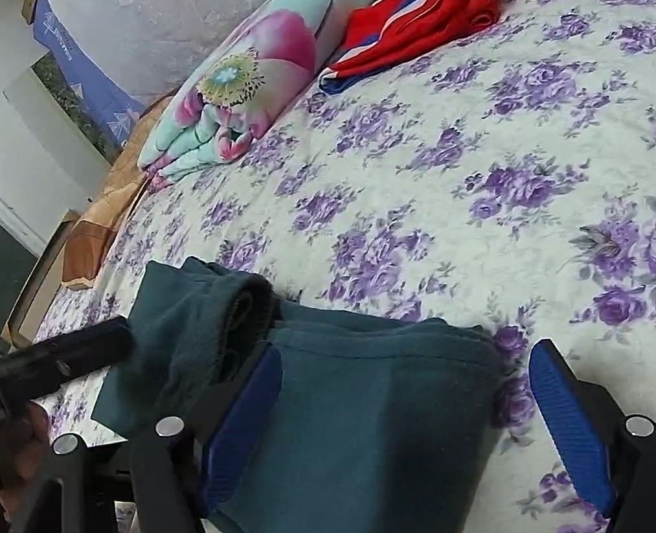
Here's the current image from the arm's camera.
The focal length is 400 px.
what is distance of the spot at (622,263) to the camera
Measure in cm. Roughly is fine. Tell me briefly.
Answer: It's 13 centimeters away.
At what distance from the camera does the spot at (382,185) appear? Measure in cm. Roughly is fine. Tell me briefly.
Answer: Looks like 27 centimeters.
Is it the spot at (116,207) or the spot at (226,113) that's closer to the camera? Tell me briefly.
Answer: It's the spot at (226,113).
